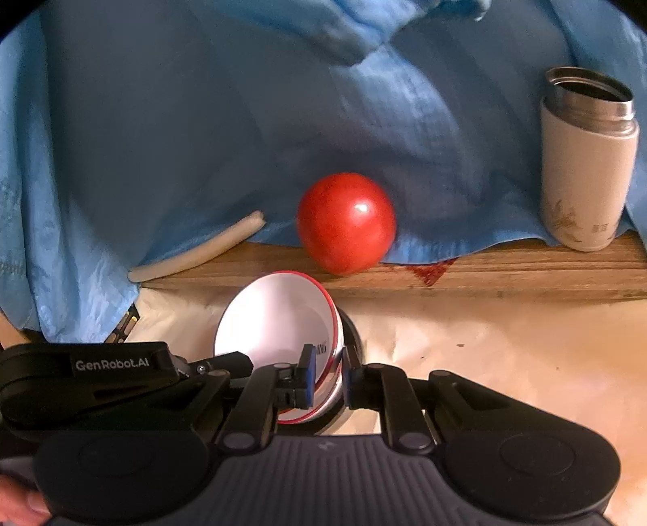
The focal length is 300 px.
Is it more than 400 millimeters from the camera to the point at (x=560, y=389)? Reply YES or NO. NO.
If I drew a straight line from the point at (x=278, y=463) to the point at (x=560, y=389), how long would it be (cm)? Around 21.5 centimeters.
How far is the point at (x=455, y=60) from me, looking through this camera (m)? Around 0.132 meters.
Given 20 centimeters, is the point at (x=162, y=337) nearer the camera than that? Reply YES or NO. NO.
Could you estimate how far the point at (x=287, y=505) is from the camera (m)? Around 0.038 meters.
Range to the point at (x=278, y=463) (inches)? Around 1.9 inches.
